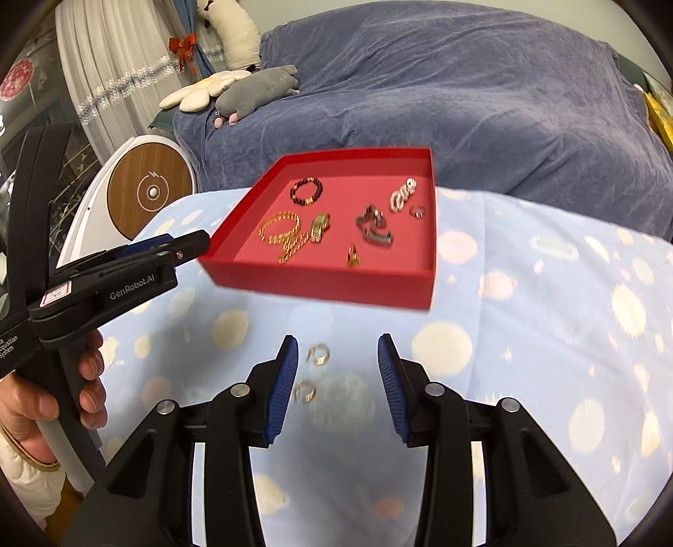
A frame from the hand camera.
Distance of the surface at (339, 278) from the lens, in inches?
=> Around 8.2 inches.
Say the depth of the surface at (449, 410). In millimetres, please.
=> Looks like 65 millimetres.
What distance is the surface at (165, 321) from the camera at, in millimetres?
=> That's 269 millimetres.
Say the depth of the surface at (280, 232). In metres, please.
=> Approximately 0.330 metres.
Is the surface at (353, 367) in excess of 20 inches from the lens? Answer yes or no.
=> No.
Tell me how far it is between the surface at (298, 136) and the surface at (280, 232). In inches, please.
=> roughly 24.7 inches
